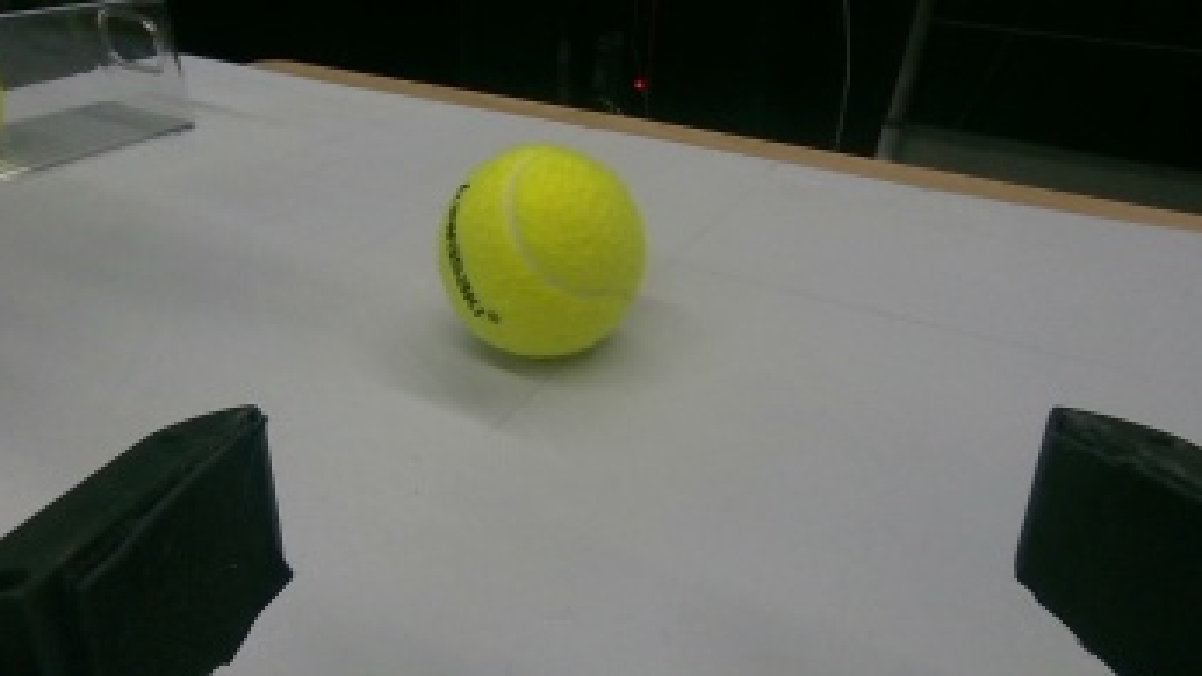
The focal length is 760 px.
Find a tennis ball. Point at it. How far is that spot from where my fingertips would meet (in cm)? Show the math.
Where the fingertips would meet: pixel (643, 469), depth: about 11.2 cm
Tennis ball: pixel (541, 245), depth: about 21.3 cm
Ahead = object depth - fingertip depth = 21.3 - 11.2 = 10.1 cm
Right of the fingertips: about -2.0 cm
Down from the fingertips: about -5.6 cm
Straight-line distance = sqrt(ahead^2 + right^2 + down^2) = sqrt(10.1^2 + (-2.0)^2 + (-5.6)^2) = 11.7 cm
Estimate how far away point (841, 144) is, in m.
1.553
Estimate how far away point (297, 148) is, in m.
0.429
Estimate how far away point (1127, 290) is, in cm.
30.8
